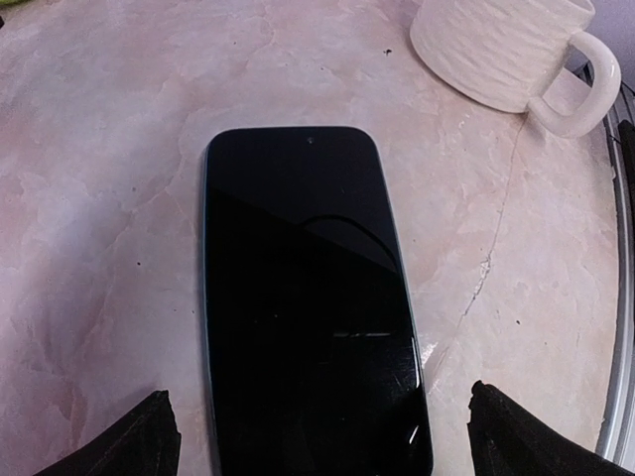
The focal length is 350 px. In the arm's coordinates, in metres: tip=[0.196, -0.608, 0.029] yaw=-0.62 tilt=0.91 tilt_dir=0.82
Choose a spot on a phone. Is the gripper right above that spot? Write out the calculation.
Phone: pixel (318, 394)
Where the gripper would land: (316, 410)
Offset right in the picture: about 0.001 m
Offset up in the picture: about 0.006 m
Picture right, in the arm's axes = (cos(yaw), sin(yaw)) = (cos(-0.62), sin(-0.62)) = (0.814, -0.581)
Picture up, in the arm's axes = (-sin(yaw), cos(yaw)) = (0.581, 0.814)
Move = offset right * picture right + offset up * picture up = 0.001 * (0.814, -0.581) + 0.006 * (0.581, 0.814) = (0.004, 0.004) m
Target = tip + move = (0.196, -0.608) + (0.004, 0.004) = (0.200, -0.604) m
Distance to move = sqrt(0.004^2 + 0.004^2) = 0.006 m
Lined up (within 0.02 m)? 0.006 < 0.02, so yes
